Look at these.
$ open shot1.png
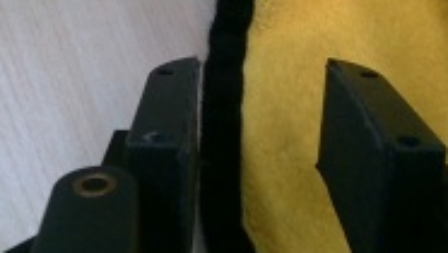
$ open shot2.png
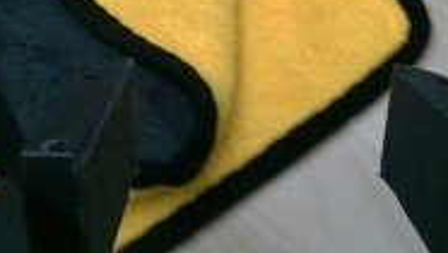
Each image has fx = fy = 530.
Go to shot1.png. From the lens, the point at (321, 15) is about 12 centimetres away.
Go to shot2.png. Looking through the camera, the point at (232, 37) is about 20 centimetres away.
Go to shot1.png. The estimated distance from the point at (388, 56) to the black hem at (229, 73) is 4 centimetres.
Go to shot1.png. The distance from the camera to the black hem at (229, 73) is 11 centimetres.
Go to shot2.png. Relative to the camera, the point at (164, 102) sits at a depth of 18 centimetres.
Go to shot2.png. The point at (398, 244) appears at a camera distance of 17 centimetres.
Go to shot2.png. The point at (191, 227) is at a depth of 17 centimetres.
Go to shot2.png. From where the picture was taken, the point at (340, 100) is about 19 centimetres away.
